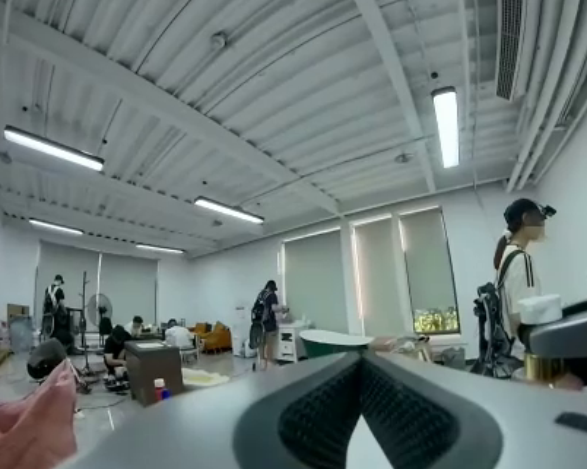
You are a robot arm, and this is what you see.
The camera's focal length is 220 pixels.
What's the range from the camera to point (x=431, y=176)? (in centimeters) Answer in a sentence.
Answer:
Relative to the camera, point (x=431, y=176) sits at a depth of 247.9 cm.
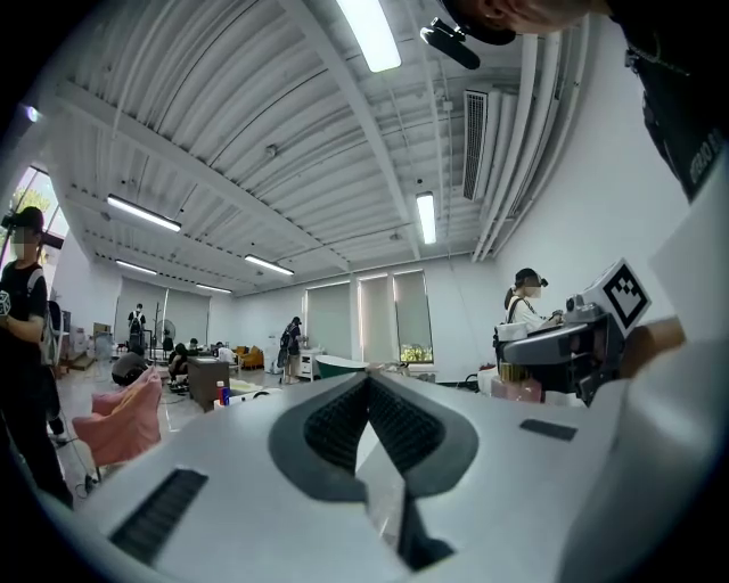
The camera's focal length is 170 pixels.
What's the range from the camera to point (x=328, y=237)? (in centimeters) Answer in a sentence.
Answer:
Relative to the camera, point (x=328, y=237) sits at a depth of 299.9 cm.
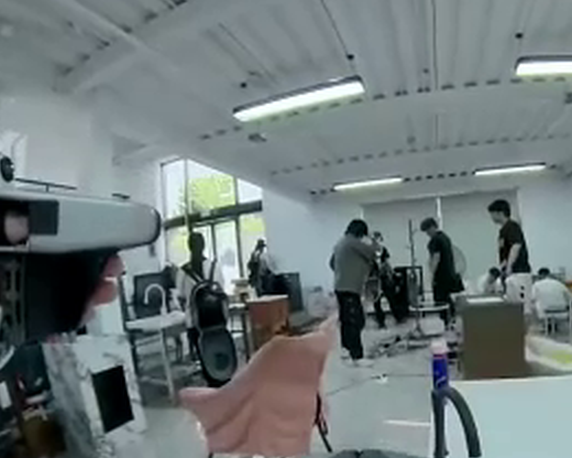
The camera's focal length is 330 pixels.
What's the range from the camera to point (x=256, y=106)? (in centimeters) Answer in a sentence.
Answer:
Relative to the camera, point (x=256, y=106) sits at a depth of 289.5 cm.
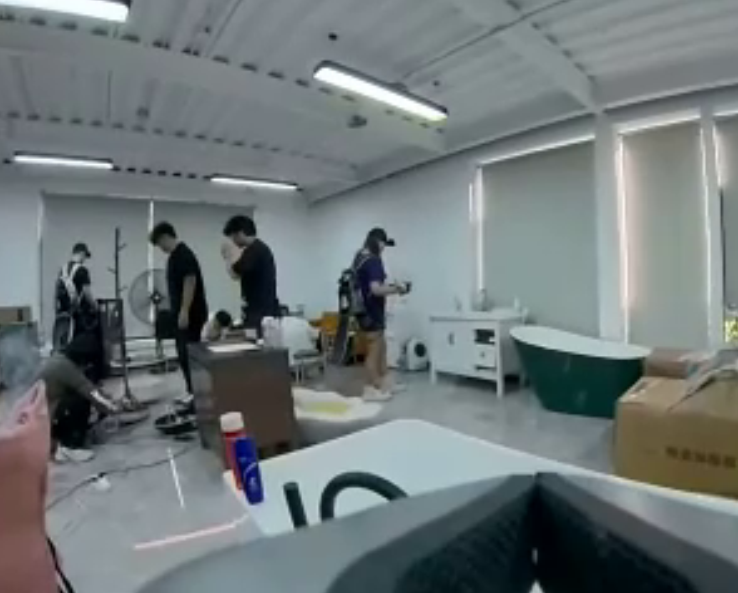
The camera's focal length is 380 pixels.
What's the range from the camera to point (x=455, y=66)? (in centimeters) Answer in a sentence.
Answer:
Relative to the camera, point (x=455, y=66) sits at a depth of 279.2 cm.
